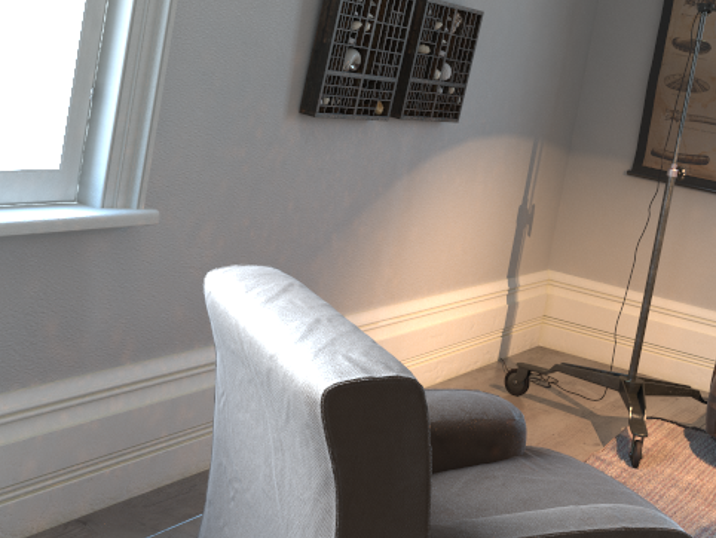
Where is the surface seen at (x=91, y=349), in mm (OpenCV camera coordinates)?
(-647, 194, 3340)

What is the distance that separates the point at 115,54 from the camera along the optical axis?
10.3 ft

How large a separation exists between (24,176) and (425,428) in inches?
53.0

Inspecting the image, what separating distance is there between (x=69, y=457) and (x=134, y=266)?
0.48 meters

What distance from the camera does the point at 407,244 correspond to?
4769 mm

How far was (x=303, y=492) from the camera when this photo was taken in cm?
220

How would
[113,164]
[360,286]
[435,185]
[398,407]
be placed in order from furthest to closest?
[435,185]
[360,286]
[113,164]
[398,407]

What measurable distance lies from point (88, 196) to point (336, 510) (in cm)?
140

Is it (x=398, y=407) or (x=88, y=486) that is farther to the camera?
(x=88, y=486)

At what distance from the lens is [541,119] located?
5.65m

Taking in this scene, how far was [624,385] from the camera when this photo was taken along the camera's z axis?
4805 millimetres

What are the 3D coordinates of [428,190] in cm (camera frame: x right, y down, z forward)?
(26, -28, 481)

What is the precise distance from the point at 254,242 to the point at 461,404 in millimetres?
1164

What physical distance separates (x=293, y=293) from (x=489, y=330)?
10.2 feet

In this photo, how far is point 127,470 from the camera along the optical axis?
3526 mm

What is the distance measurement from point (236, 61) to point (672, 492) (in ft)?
6.42

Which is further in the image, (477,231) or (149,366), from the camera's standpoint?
(477,231)

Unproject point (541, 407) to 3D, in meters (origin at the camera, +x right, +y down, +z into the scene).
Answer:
(0.71, 0.54, 5.09)

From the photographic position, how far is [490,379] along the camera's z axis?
5.39 metres

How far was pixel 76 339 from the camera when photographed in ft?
10.8

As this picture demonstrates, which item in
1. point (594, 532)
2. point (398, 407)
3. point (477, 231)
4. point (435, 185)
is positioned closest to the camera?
point (398, 407)

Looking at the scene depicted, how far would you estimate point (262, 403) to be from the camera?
2.40 metres

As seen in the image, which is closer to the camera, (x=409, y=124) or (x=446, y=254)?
(x=409, y=124)
